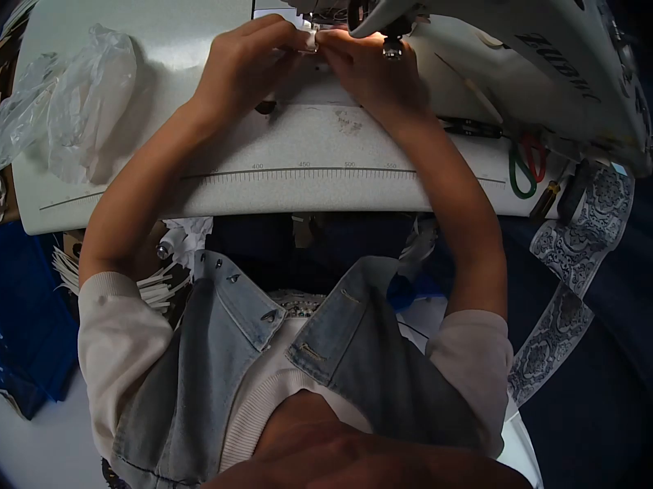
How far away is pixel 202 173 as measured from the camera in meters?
0.24

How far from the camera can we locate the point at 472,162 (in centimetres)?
27.6

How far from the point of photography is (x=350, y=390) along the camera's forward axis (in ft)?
0.62

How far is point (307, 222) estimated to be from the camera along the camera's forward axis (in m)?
0.61

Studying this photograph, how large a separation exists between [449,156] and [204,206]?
0.27 m

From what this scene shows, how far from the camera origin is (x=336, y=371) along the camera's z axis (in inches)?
8.10

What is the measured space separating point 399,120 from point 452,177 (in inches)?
3.12

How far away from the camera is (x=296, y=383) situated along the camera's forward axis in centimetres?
21.6

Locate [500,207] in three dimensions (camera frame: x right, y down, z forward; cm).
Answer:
(26.7, -5.7, 31.3)

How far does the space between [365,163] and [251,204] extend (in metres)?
0.14

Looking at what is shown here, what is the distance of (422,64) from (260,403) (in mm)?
388

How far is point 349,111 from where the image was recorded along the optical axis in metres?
0.24

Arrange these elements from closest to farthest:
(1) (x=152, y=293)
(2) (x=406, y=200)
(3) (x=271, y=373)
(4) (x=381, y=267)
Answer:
(3) (x=271, y=373)
(2) (x=406, y=200)
(4) (x=381, y=267)
(1) (x=152, y=293)

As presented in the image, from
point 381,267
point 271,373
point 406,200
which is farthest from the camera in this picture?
point 381,267

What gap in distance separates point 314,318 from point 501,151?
1.102 ft

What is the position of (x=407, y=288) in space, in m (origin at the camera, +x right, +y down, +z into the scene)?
(0.350, 0.189, 1.035)

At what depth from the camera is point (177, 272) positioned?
89.4 cm

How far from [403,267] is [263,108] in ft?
2.82

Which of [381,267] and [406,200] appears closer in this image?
[406,200]

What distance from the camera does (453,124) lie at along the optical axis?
0.25 metres

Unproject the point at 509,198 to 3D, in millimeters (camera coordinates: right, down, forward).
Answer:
(285, -71, 309)

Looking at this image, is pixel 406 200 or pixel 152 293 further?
pixel 152 293
